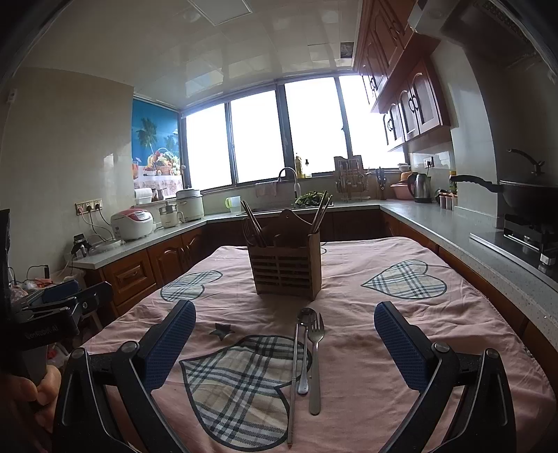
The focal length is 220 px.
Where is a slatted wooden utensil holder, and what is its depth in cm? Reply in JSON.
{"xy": [281, 269], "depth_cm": 45.0}
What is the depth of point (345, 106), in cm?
197.0
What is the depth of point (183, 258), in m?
1.486
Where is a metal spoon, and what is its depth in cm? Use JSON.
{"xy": [307, 315], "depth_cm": 36.1}
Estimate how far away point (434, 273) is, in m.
0.422
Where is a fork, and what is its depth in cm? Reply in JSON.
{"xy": [316, 331], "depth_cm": 32.6}
